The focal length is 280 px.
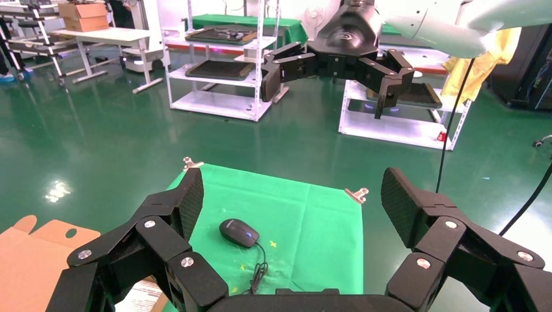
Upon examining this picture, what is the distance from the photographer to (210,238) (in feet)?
2.31

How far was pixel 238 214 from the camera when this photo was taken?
775mm

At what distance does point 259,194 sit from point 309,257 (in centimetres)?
25.6

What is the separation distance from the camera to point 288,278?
0.62 m

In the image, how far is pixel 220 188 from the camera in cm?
85.9

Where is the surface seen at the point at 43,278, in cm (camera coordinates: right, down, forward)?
(-49.0, 25.1, 59.1)

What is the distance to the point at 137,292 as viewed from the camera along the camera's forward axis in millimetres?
577

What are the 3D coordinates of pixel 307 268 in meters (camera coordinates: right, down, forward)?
(0.071, 0.250, 0.648)

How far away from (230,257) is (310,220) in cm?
23.5

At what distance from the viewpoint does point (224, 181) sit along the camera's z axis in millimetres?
891

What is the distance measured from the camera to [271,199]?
829 mm

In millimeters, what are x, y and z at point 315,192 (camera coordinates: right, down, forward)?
(118, 100, 866)

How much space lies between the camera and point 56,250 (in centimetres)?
65.0

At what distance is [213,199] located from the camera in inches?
32.24

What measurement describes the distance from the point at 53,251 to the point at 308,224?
2.003 feet
